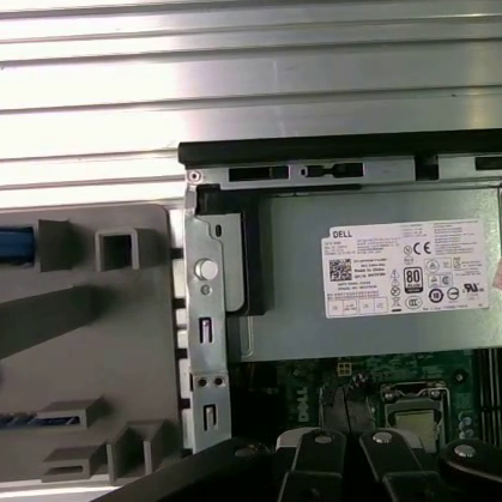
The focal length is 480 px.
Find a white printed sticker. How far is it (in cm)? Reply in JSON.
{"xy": [406, 267], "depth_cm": 22.2}
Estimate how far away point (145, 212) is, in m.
0.371
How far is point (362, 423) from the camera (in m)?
0.353
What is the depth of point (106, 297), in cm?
36.7
